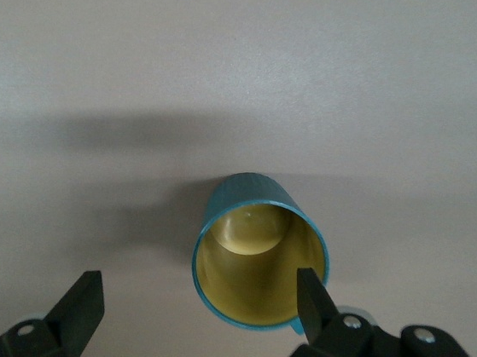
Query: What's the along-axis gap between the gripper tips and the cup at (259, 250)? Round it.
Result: About 12 cm.
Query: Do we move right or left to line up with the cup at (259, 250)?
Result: Right!
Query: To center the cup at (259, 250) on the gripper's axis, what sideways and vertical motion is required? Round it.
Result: Right: 4 cm, then down: 4 cm.
